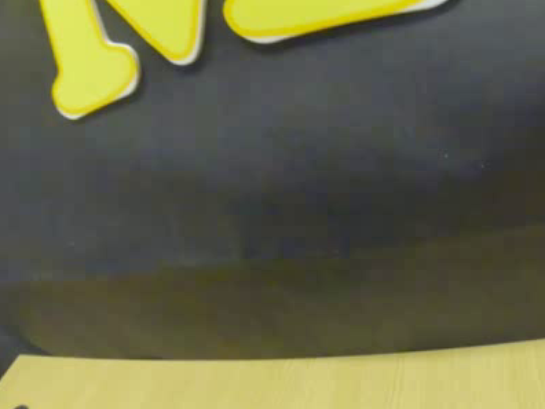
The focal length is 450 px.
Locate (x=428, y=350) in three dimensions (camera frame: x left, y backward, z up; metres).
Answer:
(-0.158, -0.407, -0.169)

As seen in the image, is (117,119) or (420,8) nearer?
(420,8)

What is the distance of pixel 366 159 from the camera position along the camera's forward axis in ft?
0.948

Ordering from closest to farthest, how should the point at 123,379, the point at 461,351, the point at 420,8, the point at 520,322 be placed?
the point at 420,8, the point at 520,322, the point at 461,351, the point at 123,379

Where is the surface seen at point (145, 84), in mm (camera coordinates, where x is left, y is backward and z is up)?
(104, -331, 110)

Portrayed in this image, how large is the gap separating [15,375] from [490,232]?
0.782 meters

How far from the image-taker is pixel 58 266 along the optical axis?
0.478 m

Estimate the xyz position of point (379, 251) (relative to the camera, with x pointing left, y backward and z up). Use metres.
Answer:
(-0.081, -0.328, -0.040)

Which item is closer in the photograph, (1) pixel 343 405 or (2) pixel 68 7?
(2) pixel 68 7

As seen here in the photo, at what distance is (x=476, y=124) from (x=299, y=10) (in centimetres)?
13.9

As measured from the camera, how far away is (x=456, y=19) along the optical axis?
0.733 feet

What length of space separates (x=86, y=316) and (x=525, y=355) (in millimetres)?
521

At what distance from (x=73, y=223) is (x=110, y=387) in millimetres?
269

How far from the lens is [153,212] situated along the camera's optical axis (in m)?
0.384

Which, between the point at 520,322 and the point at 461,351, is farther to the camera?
the point at 461,351

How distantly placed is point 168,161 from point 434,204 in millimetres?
209

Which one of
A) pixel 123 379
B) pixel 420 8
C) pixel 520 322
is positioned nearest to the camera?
pixel 420 8

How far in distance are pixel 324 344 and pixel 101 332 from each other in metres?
0.308

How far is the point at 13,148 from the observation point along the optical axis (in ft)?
1.401

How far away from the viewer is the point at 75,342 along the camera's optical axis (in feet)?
1.924

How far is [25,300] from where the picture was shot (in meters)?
0.561

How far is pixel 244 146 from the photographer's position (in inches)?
12.61

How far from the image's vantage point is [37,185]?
43.2 cm
